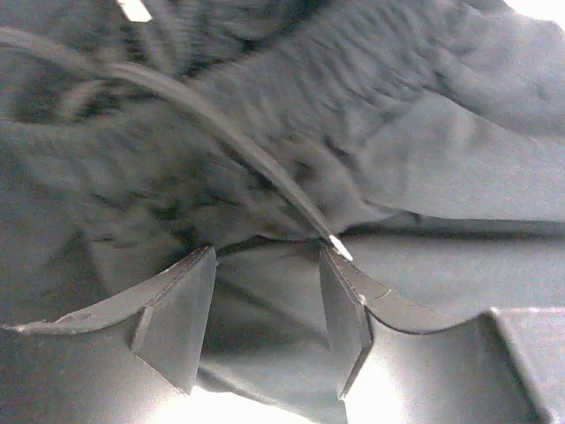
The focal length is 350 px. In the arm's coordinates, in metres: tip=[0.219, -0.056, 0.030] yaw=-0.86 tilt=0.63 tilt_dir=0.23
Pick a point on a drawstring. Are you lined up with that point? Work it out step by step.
Drawstring: pixel (40, 48)
Where the gripper would land, going straight down: (264, 244)
Offset right in the picture ~ -0.075 m
Offset up in the picture ~ 0.082 m
Picture right, in the arm's axes = (cos(yaw), sin(yaw)) = (cos(-0.86), sin(-0.86)) = (0.652, -0.758)
Picture up, in the arm's axes = (-sin(yaw), cos(yaw)) = (0.758, 0.652)
Move = offset right * picture right + offset up * picture up = -0.075 * (0.652, -0.758) + 0.082 * (0.758, 0.652) = (0.013, 0.110) m
Target = tip + move = (0.219, -0.056) + (0.013, 0.110) = (0.232, 0.054) m
Distance to move = sqrt(0.013**2 + 0.110**2) = 0.111 m
Lined up (within 0.02 m)? 0.111 >= 0.02, so no
